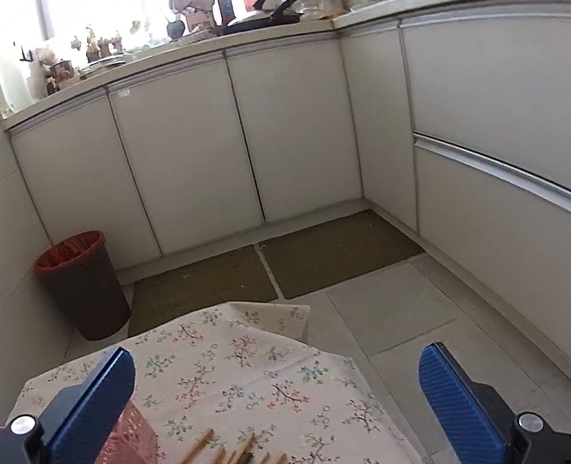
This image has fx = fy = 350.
The holder at (132,452) and pixel (504,101) are 815 mm apart.
Pixel (305,190) lies at roughly 1329 mm from the camera.
Pixel (27,200) lies at a distance from pixel (31,1) of about 1134 mm.
The z-distance from the camera to the holder at (132,452) is 316 mm.
Measured from the camera, pixel (27,200) is 1007 mm away.
